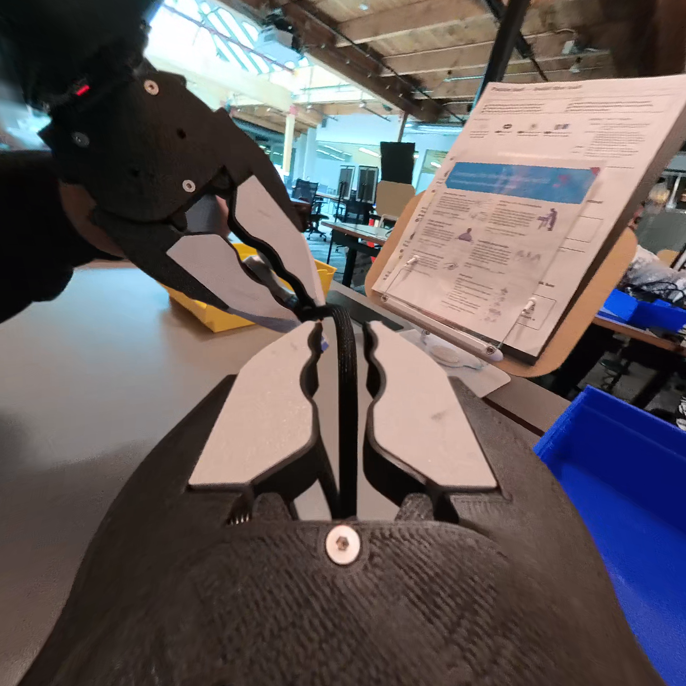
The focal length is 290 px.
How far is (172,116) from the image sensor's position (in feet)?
0.453

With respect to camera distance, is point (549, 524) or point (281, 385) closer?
point (549, 524)

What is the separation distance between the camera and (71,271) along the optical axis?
0.714 ft

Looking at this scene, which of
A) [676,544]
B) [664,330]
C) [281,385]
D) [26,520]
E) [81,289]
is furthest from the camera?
[664,330]

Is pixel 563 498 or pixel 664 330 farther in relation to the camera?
pixel 664 330

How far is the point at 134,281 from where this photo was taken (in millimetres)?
609

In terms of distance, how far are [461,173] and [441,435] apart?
565 millimetres

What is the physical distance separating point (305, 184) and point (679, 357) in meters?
4.206

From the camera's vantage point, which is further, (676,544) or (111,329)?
(111,329)

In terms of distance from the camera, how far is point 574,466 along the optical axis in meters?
0.378

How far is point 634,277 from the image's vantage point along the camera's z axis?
1.571 metres

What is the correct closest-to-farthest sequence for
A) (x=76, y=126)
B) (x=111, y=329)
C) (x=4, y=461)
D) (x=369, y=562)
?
(x=369, y=562) → (x=76, y=126) → (x=4, y=461) → (x=111, y=329)

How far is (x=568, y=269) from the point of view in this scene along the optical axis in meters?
0.389

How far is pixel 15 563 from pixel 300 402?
0.260 m

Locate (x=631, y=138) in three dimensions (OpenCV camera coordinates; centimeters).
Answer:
(39.1, -27.7, 39.4)

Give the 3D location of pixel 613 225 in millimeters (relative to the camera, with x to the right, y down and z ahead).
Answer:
(349, -151, 374)

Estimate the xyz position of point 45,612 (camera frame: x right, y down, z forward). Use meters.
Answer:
(-0.178, 0.161, 0.172)

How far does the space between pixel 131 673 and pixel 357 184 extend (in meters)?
3.302

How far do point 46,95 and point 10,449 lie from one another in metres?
0.297

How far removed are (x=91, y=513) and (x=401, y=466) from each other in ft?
0.912

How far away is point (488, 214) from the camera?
461mm

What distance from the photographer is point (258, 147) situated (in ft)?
0.528

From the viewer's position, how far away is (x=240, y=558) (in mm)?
48
